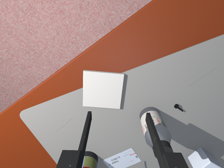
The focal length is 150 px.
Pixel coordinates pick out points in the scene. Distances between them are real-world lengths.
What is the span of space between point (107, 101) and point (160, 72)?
0.121 metres

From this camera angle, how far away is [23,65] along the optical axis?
1.040 m

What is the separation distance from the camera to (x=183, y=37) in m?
0.270

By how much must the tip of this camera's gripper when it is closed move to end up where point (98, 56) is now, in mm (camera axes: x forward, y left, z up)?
(102, 34, 89)

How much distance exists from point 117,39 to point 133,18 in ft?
0.144

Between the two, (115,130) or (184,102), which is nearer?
(184,102)

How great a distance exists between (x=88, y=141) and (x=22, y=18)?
2.981ft

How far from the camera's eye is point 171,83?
0.304 m

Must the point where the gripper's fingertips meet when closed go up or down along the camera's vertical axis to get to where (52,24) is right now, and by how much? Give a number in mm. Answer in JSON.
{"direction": "up", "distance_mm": 403}

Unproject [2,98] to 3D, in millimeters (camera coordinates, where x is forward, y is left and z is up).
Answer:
(1148, 835, -113)

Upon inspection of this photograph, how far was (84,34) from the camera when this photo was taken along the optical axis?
3.128ft

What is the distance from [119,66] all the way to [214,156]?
32.6 centimetres

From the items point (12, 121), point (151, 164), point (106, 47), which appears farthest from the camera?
point (151, 164)

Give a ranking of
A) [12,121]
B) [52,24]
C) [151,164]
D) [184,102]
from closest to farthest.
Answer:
1. [184,102]
2. [12,121]
3. [151,164]
4. [52,24]

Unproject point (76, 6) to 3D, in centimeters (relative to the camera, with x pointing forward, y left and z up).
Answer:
(89.1, 21.1, 45.4)

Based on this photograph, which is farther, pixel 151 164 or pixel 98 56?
pixel 151 164

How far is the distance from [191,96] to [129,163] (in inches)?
9.13

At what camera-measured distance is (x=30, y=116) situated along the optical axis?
1.115ft

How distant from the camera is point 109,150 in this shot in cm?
37.9

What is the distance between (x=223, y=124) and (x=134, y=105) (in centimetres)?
21.1

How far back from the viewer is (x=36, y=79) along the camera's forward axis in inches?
42.61

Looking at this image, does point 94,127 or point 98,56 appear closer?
point 98,56

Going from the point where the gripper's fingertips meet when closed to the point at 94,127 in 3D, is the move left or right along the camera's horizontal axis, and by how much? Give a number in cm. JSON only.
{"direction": "left", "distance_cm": 4.8}

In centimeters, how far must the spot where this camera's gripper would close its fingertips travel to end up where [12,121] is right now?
29.3

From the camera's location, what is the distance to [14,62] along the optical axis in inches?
40.57

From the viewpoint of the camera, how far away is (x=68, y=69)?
296 millimetres

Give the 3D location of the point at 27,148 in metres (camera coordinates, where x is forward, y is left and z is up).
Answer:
(0.383, 0.213, -0.164)
